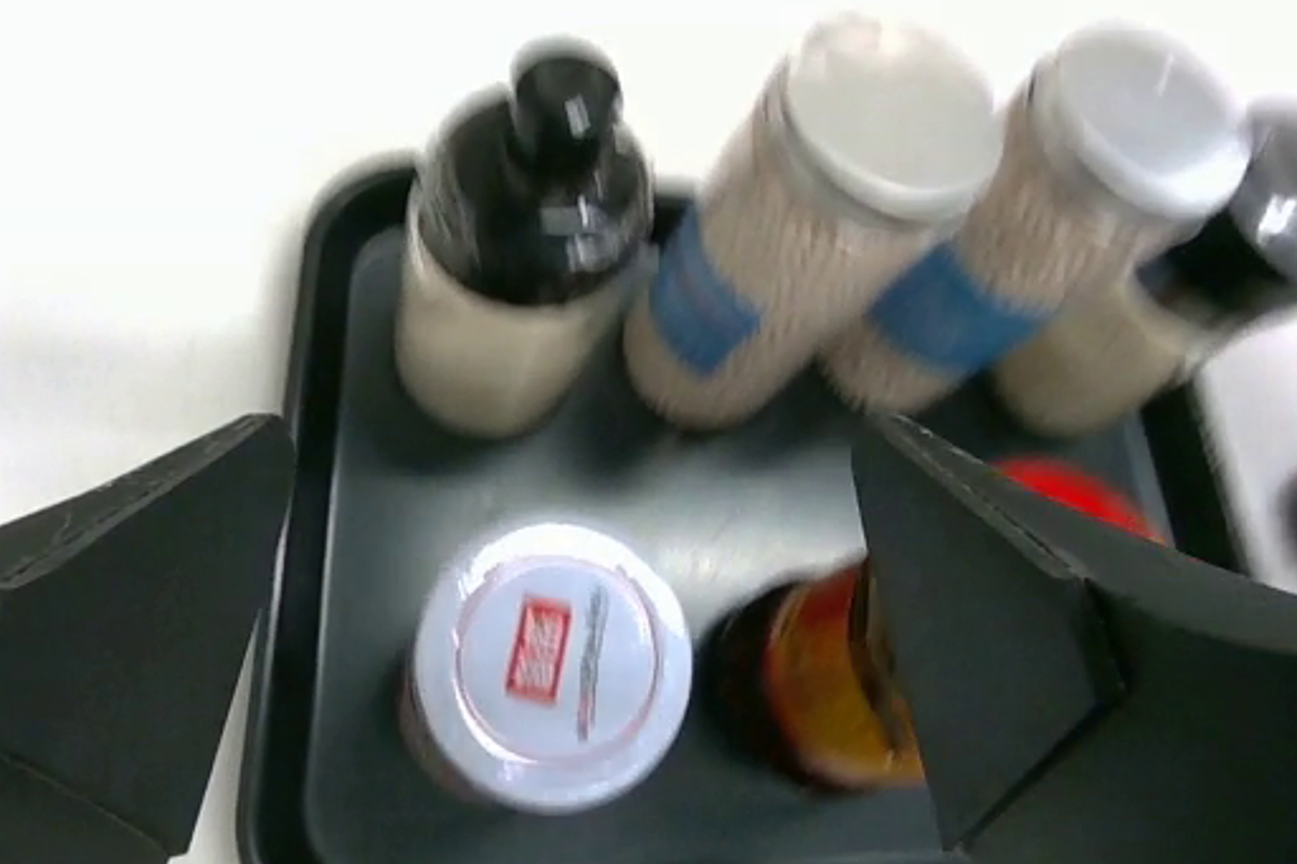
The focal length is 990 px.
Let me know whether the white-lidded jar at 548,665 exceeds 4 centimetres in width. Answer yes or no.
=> yes
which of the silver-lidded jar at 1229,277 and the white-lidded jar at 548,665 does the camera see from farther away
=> the silver-lidded jar
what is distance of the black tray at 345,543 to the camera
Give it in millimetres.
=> about 305 millimetres
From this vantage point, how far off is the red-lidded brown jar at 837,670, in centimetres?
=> about 23.9 centimetres
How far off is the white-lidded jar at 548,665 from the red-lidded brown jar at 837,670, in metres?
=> about 0.074 metres
